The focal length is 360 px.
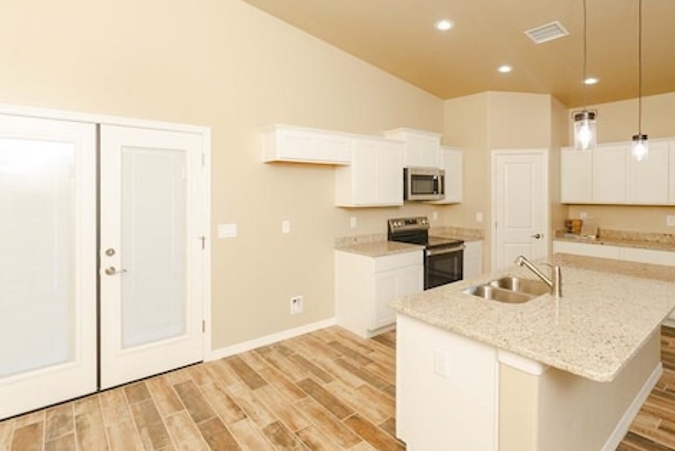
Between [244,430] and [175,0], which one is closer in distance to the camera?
[244,430]

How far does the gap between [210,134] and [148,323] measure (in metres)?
1.74

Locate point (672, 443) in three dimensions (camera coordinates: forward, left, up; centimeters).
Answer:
(232, -209, -135)

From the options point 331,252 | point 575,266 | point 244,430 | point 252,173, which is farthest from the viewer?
point 331,252

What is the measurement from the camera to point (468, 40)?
3.61 meters

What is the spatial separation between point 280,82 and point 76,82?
1772 millimetres

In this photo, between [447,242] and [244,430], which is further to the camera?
[447,242]

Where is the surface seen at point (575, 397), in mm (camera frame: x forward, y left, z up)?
(1811, -1158, -830)

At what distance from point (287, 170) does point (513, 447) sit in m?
3.00

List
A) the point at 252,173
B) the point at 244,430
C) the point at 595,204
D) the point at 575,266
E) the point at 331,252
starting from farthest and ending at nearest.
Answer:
the point at 595,204, the point at 331,252, the point at 252,173, the point at 575,266, the point at 244,430

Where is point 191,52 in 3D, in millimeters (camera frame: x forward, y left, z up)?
(3202, 1305, 1557)

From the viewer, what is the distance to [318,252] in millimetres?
4171

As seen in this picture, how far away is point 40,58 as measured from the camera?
2562mm

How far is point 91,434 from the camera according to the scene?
247 cm

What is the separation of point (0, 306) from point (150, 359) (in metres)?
1.11

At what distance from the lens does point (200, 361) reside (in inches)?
135

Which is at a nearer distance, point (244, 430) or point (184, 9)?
point (244, 430)

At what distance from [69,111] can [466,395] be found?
3218 millimetres

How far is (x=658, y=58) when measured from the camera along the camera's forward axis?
3.52 m

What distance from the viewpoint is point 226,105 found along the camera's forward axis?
3417mm

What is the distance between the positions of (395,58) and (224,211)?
2681 millimetres

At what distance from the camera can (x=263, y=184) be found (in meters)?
3.69

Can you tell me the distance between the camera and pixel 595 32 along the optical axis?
3148 mm
